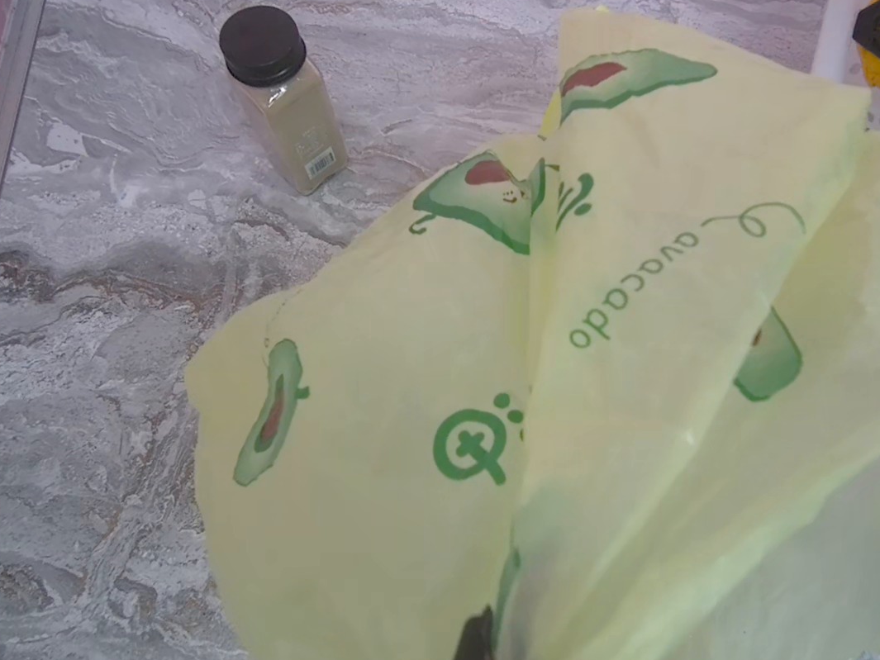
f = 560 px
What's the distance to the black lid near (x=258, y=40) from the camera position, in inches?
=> About 11.8 inches.
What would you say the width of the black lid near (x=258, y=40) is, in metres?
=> Somewhere near 0.041 metres.
